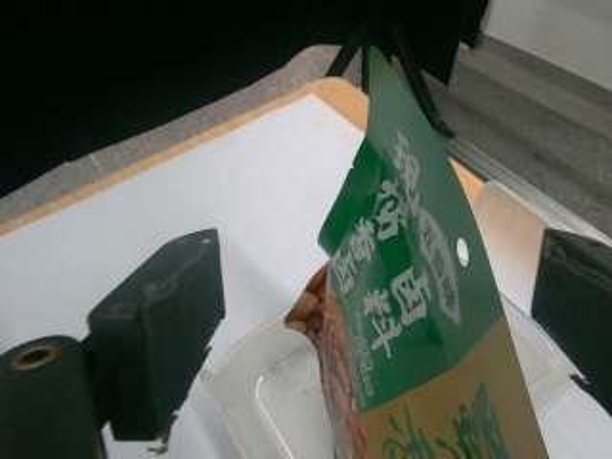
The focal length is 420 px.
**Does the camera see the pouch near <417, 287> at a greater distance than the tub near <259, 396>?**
no

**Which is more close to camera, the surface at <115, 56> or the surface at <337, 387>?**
the surface at <337, 387>

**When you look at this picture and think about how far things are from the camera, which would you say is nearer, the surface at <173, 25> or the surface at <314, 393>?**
the surface at <314, 393>

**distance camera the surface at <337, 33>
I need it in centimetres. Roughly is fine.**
150 cm

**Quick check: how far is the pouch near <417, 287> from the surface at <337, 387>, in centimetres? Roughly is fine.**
11 cm

